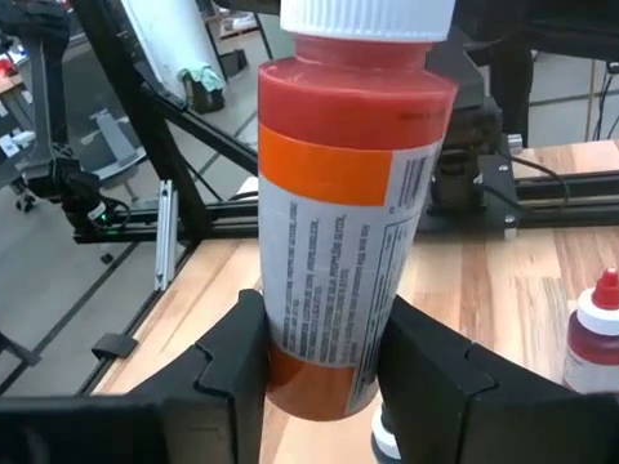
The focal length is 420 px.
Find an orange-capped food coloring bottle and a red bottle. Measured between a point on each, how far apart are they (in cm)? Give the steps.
Orange-capped food coloring bottle: pixel (356, 107), depth: about 5.9 cm
Red bottle: pixel (602, 334), depth: about 24.4 cm
Difference across the image: about 19.8 cm
Depth difference = 24.4 - 5.9 = 18.5 cm
Straight-line distance = sqrt(difference across the image^2 + depth difference^2) = sqrt(19.8^2 + 18.5^2) = 27.1 cm
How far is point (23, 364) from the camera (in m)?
1.884
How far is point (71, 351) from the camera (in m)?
1.888
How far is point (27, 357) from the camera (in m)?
1.898
